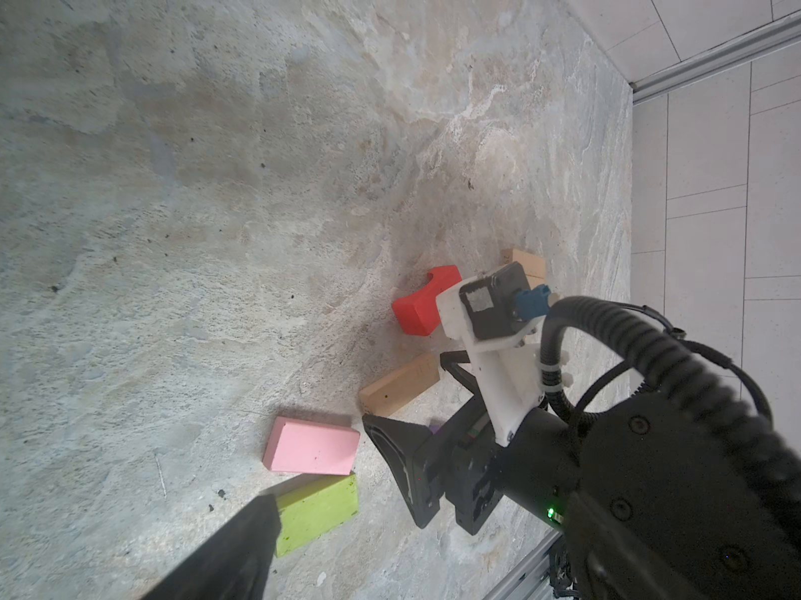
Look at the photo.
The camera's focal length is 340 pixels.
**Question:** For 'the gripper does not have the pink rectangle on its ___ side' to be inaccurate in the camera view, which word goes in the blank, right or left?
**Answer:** Left.

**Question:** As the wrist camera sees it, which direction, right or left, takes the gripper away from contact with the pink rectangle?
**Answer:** Right.

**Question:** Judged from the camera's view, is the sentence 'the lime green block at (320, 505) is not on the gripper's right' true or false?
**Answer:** True.

